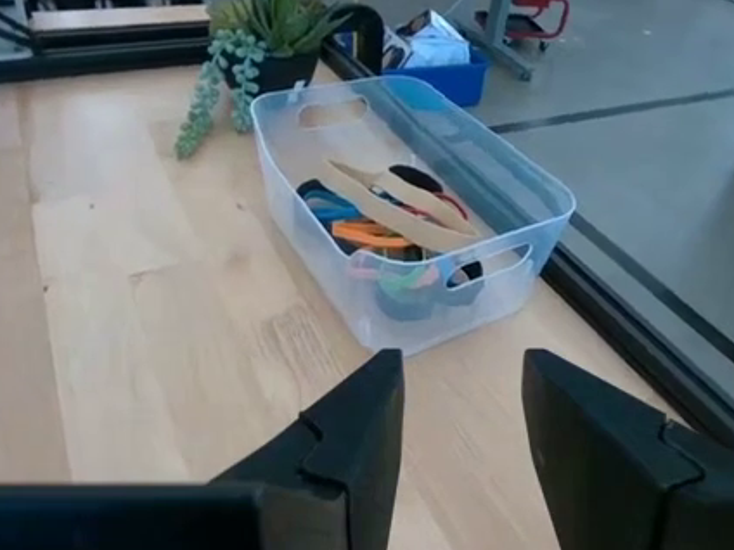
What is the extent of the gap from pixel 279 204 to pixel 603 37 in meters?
3.572

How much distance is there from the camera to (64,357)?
0.312 metres

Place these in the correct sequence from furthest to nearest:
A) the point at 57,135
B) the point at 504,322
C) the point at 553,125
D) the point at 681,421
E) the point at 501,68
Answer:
the point at 501,68 → the point at 553,125 → the point at 57,135 → the point at 504,322 → the point at 681,421

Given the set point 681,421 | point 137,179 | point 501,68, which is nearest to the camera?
point 681,421

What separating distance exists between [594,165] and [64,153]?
2.085m

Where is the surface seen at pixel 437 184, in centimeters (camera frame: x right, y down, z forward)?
(5.5, -7.1, 43.6)

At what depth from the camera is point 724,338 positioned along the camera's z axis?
1.487 meters

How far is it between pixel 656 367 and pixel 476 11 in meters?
3.341

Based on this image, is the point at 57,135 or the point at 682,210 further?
the point at 682,210

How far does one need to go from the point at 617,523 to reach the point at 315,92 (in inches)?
14.85

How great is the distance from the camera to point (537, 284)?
375 millimetres

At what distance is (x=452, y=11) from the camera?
10.455 ft

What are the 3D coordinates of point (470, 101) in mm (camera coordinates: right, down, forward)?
(458, -769, 2448)

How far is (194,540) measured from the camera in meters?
0.036

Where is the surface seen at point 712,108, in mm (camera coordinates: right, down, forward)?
(1720, -833, 2657)

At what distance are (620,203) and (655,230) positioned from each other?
0.557 ft

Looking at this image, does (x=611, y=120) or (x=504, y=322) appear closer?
(x=504, y=322)

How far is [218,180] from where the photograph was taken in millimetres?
448

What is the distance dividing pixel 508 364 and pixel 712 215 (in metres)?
2.015

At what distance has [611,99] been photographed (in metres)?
2.646

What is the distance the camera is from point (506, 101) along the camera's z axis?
8.364 ft

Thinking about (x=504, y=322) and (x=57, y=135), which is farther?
(x=57, y=135)

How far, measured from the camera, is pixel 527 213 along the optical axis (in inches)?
14.45
